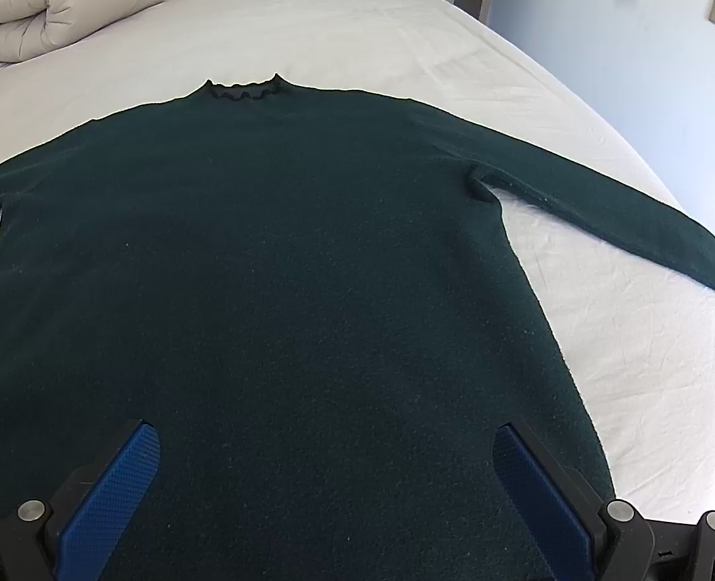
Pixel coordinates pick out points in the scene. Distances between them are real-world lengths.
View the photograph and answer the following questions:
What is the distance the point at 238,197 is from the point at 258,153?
8.6 cm

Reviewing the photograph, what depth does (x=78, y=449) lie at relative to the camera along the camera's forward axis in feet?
0.702

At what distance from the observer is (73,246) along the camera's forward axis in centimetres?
33.5

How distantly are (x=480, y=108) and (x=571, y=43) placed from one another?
1368 millimetres

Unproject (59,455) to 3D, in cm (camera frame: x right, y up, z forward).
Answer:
(-20.4, -11.1, 20.6)

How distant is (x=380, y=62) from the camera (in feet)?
2.377

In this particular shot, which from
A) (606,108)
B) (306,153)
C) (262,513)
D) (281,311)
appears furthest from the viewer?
(606,108)

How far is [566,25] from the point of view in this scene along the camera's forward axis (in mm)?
1389

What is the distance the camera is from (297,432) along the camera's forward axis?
0.248 m

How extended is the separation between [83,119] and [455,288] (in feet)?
2.080

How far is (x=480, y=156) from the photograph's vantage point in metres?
0.490

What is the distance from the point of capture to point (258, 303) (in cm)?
31.5

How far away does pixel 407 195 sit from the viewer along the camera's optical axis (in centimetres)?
42.0

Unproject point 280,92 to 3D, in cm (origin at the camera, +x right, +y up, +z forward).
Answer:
(-11.6, 30.8, 57.1)

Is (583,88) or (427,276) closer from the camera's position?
(427,276)

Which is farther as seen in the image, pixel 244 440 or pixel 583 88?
pixel 583 88

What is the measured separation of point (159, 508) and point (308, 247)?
24.6 cm
